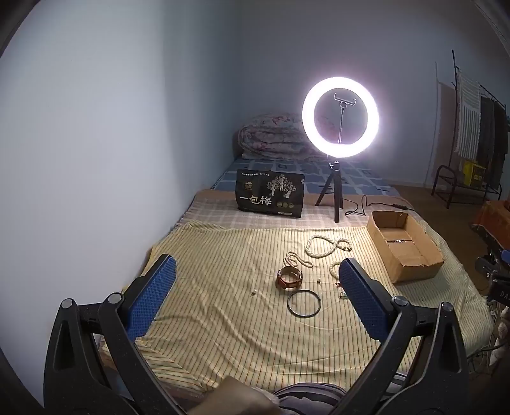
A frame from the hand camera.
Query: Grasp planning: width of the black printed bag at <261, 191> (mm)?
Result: Approximately 145mm
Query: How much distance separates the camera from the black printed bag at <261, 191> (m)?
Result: Approximately 0.675m
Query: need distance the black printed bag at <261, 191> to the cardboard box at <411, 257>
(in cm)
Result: Approximately 54.0cm
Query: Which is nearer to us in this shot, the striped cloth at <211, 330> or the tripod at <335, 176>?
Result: The striped cloth
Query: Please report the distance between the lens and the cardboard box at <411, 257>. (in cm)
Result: Approximately 42.1cm
